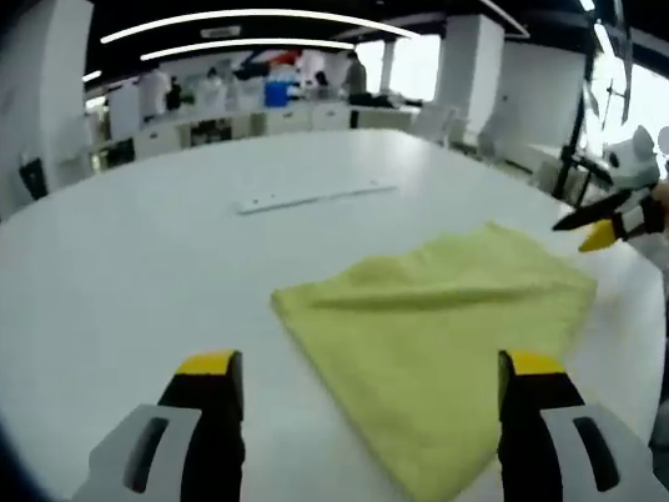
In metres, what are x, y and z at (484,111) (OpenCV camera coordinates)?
(2.486, -2.377, 3.502)

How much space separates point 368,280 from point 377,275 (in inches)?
0.48

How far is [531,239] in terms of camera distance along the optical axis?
34.4cm

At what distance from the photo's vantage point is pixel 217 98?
5.832 feet

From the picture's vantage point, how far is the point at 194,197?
44.9cm

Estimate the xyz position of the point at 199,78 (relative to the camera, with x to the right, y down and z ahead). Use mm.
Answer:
(-3425, -4040, 4749)

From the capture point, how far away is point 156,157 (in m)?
0.732

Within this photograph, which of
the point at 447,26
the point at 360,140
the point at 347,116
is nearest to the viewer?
the point at 360,140

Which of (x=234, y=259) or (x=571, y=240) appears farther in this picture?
(x=571, y=240)

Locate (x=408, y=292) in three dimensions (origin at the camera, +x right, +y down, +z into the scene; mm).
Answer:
(72, 41, 249)

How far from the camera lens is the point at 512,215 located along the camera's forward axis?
0.423 m

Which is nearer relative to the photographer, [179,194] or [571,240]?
[571,240]

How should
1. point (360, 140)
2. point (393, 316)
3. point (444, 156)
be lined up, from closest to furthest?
point (393, 316), point (444, 156), point (360, 140)

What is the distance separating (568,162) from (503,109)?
429.7 cm

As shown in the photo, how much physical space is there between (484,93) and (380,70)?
2.920m

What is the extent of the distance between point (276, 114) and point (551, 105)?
13.691 feet

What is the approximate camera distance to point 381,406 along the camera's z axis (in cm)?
16.2

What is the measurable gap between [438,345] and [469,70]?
15.407ft

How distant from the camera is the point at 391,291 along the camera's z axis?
0.826ft

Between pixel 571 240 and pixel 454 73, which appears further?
pixel 454 73

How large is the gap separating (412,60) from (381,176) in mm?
5796

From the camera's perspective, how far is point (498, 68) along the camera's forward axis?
309.4cm

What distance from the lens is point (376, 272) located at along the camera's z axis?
0.919ft
